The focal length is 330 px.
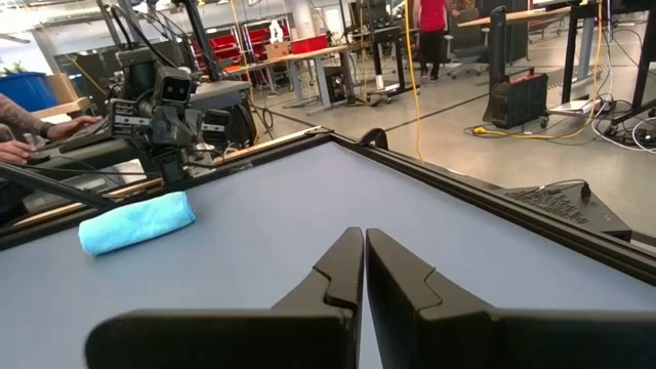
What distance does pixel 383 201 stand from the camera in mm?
525

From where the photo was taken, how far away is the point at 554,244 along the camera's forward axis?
0.374 m

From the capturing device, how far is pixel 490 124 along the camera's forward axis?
2.872 meters

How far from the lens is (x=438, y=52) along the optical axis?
368.9cm

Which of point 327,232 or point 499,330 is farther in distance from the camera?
point 327,232

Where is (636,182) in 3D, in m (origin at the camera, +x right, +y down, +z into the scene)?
(1.598, -0.018, 1.718)

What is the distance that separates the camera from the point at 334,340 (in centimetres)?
3.5

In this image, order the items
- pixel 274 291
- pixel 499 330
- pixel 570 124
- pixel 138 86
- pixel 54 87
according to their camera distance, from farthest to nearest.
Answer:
pixel 570 124
pixel 54 87
pixel 138 86
pixel 274 291
pixel 499 330

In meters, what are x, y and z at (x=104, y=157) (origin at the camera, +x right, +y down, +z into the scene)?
(-0.557, -0.072, 0.814)

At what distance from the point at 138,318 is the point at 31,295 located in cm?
54.0

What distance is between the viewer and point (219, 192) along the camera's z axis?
2.141 ft

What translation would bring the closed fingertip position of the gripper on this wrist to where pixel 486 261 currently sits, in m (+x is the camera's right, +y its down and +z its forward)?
(0.161, 0.064, 0.255)

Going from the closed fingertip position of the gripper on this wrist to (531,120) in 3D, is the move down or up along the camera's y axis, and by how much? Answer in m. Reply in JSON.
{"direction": "up", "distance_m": 0.579}

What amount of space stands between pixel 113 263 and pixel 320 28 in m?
3.888

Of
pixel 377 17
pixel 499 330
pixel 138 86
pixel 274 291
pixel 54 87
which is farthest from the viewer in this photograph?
pixel 377 17

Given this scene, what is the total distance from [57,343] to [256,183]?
0.392 meters

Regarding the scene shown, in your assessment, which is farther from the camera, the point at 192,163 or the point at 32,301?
the point at 192,163

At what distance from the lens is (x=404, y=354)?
6.7cm

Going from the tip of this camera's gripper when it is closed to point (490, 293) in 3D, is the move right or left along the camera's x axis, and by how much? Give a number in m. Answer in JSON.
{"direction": "right", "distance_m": 0.146}

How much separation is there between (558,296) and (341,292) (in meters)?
0.332

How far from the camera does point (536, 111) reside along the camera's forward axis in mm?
2793

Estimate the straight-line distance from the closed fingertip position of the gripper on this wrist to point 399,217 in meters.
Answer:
0.375

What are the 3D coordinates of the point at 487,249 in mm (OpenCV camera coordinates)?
(182, 73, 383)

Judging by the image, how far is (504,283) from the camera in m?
0.332

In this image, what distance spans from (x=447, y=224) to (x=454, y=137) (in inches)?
98.24

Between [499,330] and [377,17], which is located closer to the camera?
[499,330]

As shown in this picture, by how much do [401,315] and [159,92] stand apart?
0.568m
